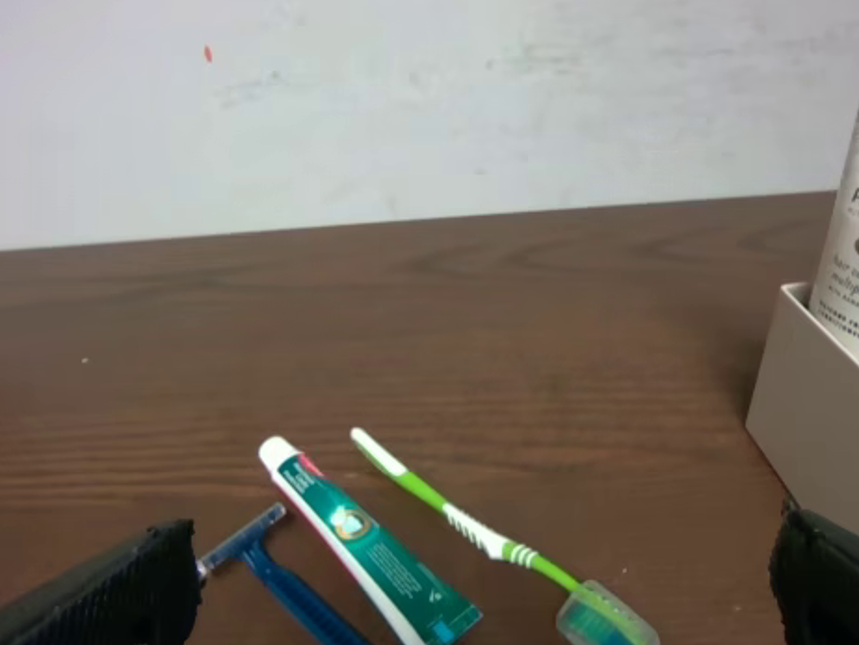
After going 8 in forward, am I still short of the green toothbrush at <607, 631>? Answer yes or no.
no
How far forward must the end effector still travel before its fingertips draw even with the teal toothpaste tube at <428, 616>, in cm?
10.1
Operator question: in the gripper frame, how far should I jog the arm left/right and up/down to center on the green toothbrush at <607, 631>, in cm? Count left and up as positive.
(-5.4, -13.6)
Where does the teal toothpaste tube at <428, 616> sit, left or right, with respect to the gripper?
left
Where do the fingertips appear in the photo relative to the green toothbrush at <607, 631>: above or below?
above
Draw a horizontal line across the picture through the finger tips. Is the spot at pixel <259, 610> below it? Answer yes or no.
yes
